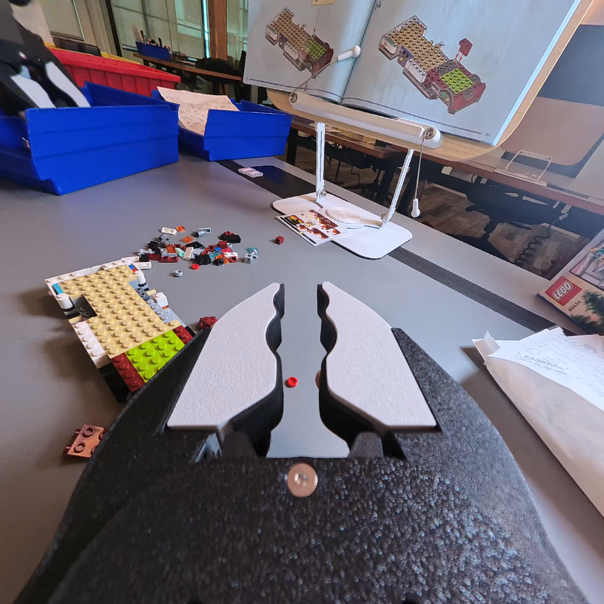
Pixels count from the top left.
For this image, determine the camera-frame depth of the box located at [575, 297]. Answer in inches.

Depth: 13.2 in.

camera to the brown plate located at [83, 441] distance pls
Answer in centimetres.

Its depth is about 14.2 cm.

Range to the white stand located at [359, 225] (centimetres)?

44.1 cm or so.

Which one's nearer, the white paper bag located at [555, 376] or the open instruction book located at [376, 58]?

The white paper bag is the nearer one.

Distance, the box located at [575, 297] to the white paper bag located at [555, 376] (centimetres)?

About 23.7 cm, straight-line.

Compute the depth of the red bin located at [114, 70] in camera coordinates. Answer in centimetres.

I'd estimate 60.3 cm.

